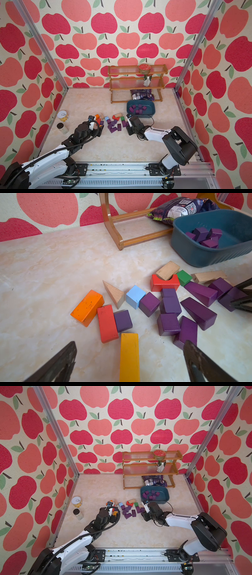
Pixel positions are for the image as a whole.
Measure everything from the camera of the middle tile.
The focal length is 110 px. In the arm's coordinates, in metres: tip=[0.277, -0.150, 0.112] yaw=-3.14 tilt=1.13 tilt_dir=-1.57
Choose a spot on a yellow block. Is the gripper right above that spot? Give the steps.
Yellow block: pixel (129, 356)
Going straight down, the gripper lands at: (128, 356)
Offset right in the picture ≈ 0.001 m
Offset up in the picture ≈ 0.000 m
Picture right, in the arm's axes = (cos(yaw), sin(yaw)) = (cos(-3.14), sin(-3.14)) = (-1.000, -0.002)
Picture up, in the arm's axes = (-sin(yaw), cos(yaw)) = (0.002, -1.000)
Move = offset right * picture right + offset up * picture up = 0.001 * (-1.000, -0.002) + 0.000 * (0.002, -1.000) = (-0.001, 0.000) m
Target = tip + move = (0.277, -0.150) + (-0.001, 0.000) = (0.276, -0.150) m
Length of the move = sqrt((-0.001)^2 + 0.000^2) = 0.001 m
Lined up (within 0.02 m)? 0.001 < 0.02, so yes
